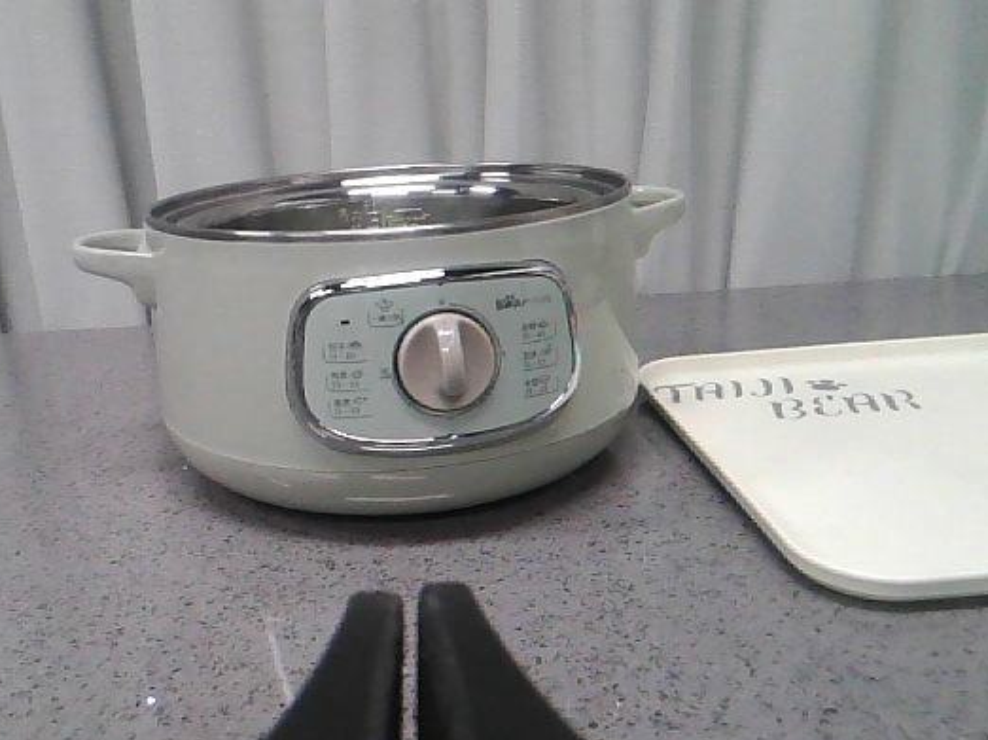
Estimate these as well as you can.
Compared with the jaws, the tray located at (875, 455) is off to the right.
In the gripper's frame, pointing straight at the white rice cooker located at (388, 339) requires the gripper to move down.
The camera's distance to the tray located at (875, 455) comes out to 45 centimeters.
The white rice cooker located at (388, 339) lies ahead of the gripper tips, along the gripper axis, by 25 centimeters.
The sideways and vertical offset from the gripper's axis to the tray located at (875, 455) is 23 centimeters to the right and 11 centimeters down.
